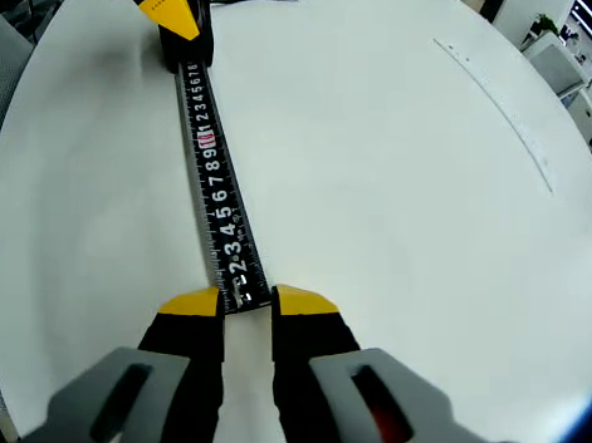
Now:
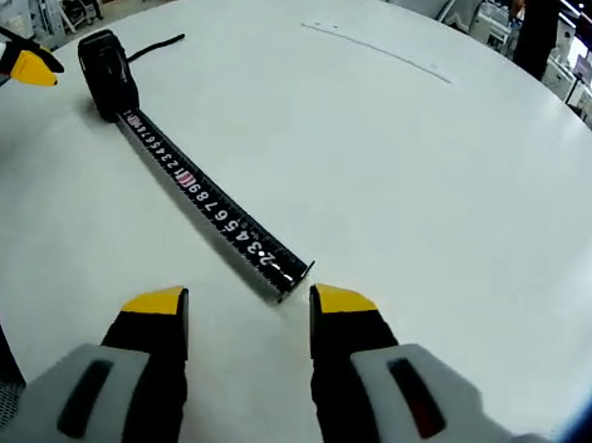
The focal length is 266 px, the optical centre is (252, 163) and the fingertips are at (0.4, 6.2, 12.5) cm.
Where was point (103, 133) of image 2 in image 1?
[155, 82]
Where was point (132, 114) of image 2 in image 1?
[196, 70]
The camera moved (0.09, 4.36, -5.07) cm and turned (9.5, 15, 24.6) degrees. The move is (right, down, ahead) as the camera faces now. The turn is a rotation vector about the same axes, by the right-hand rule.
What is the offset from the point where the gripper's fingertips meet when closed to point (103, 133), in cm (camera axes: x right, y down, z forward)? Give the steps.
Same point in image 1: (155, 82)
Lens distortion: noticeable, but triangulation still works here
Corrected for the turn = (155, 82) rotated by (-9.5, -15, -24.6) degrees = (51, 188)
Parallax in y = 188 - 133 = 55 px
Pixels from centre = 188 - 163 = 25 px
Depth = (focal length × move down - pixels from centre × move ahead) / parallax = (266 × 4.36 - 25 × (-5.07)) / 55 = (1159.76 - (-126.75)) / 55 = 1286.51 / 55 = 23.4 cm
Right of the camera ≈ -14.7 cm
Down from the camera ≈ -3.0 cm
From the fingertips = (right, down, depth) - fingertips = (-14.7, -3.0, 23.4) - (0.4, 6.2, 12.5) = (-15.1, -9.2, 10.9) cm
Between the fingers? no
